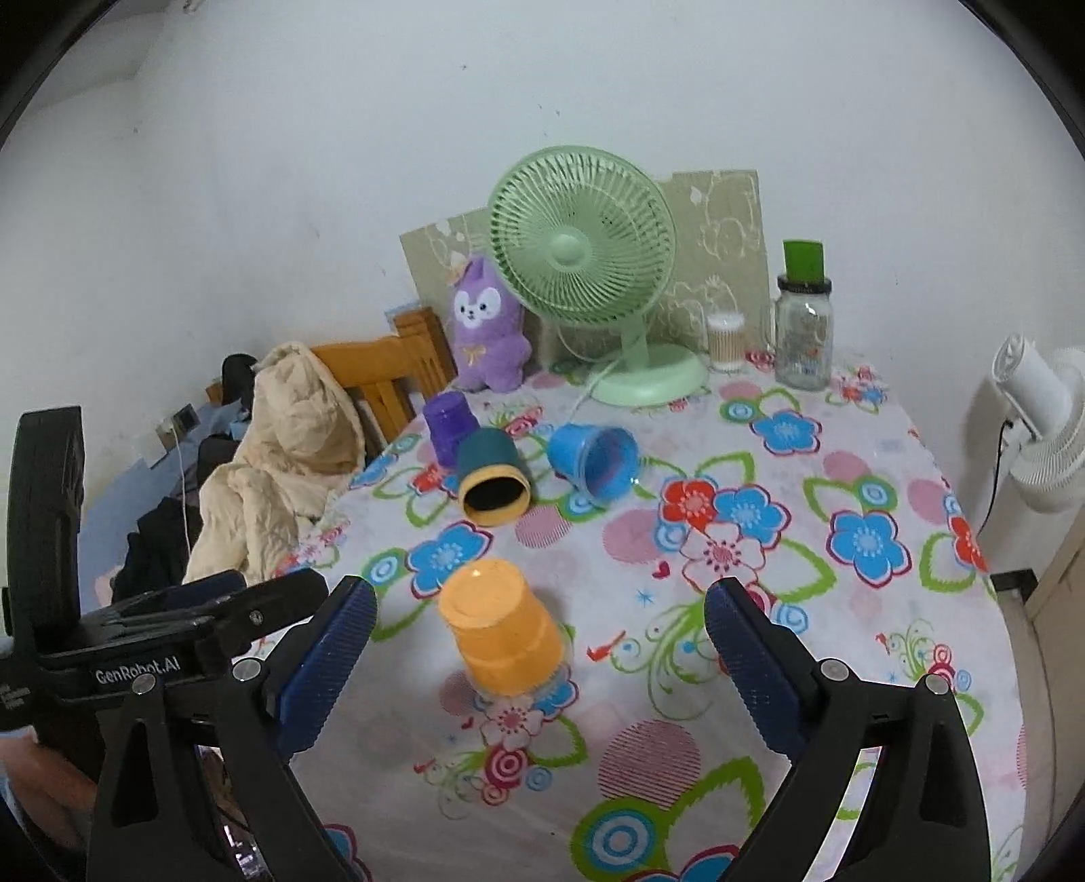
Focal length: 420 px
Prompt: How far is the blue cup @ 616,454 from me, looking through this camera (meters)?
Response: I'd say 0.407 meters.

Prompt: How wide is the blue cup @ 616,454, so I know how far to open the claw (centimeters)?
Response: Approximately 8.8 centimeters.

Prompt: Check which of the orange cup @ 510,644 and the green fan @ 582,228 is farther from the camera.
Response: Looks like the green fan.

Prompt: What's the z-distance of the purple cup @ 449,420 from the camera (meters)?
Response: Looks like 0.465 meters.

